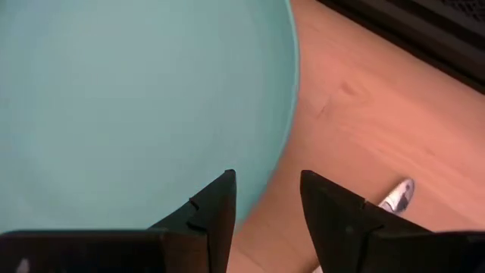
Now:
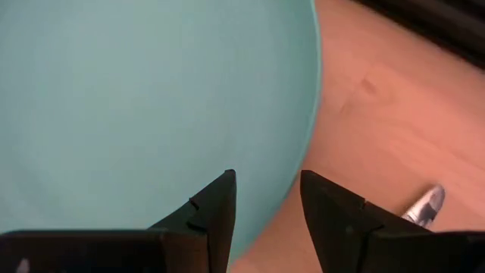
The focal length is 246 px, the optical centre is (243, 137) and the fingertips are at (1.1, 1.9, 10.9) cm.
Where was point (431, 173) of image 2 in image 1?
[403, 167]
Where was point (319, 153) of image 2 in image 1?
[300, 150]
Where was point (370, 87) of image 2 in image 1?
[350, 89]
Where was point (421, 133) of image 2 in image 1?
[395, 131]
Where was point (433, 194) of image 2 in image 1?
[407, 187]
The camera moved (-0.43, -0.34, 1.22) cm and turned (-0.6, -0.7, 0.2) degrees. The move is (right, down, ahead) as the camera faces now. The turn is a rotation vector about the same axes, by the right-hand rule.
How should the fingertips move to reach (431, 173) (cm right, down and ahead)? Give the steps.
Match in image 1: (403, 167)
Lens distortion: small
Corrected for the turn = (403, 167) rotated by (0.6, 0.7, -0.2) degrees = (407, 164)
Disparity in x = 407 − 431 = -24 px
Pixels from centre = 407 − 243 = 164 px
Depth = (focal length × move right − pixels from centre × move ahead) / disparity = (246 × (-0.43) − 164 × 1.22) / (-24) = (-105.78 − 200.08) / (-24) = -305.86 / (-24) = 12.7 cm
Right of the camera = (x − centre x) × depth / focal length = (431 − 243) × 12.7 / 246 = 9.7 cm
Down from the camera = (y − centre y) × depth / focal length = (173 − 137) × 12.7 / 246 = 1.9 cm
Offset = (right, down, depth) − fingertips = (9.7, 1.9, 12.7) − (1.1, 1.9, 10.9) = (8.6, 0.0, 1.8) cm
Between the fingers? no
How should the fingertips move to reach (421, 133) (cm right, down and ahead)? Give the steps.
Match in image 1: (395, 131)
Lens distortion: small
Corrected for the turn = (395, 131) rotated by (0.6, 0.7, -0.2) degrees = (399, 128)
Disparity in x = 399 − 421 = -22 px
Pixels from centre = 399 − 243 = 156 px
Depth = (focal length × move right − pixels from centre × move ahead) / disparity = (246 × (-0.43) − 156 × 1.22) / (-22) = (-105.78 − 190.32) / (-22) = -296.1 / (-22) = 13.5 cm
Right of the camera = (x − centre x) × depth / focal length = (421 − 243) × 13.5 / 246 = 9.8 cm
Down from the camera = (y − centre y) × depth / focal length = (133 − 137) × 13.5 / 246 = -0.2 cm
Offset = (right, down, depth) − fingertips = (9.8, -0.2, 13.5) − (1.1, 1.9, 10.9) = (8.7, -2.1, 2.6) cm
Between the fingers? no
